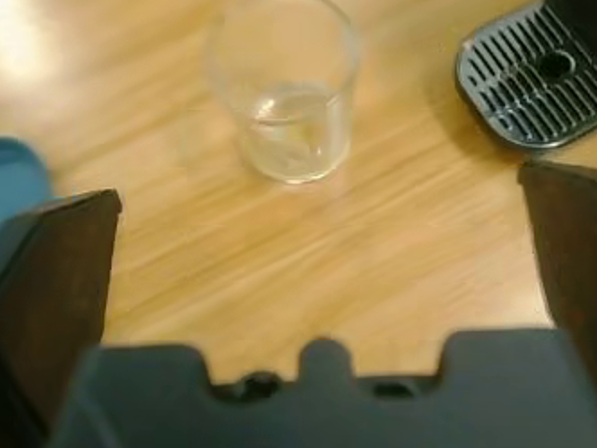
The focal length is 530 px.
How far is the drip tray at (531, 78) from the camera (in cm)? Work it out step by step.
True size ≈ 8.3 cm
Edge pixels: (487, 25), (578, 136)
Size in pixels = √((578 − 487)² + (136 − 25)²) = 144 px
Distance = focal length × true size / size in pixels = 530 × 8.3 / 144 = 30.5 cm
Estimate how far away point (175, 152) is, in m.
0.327
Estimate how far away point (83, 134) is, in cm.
33.4
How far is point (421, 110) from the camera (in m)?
0.325
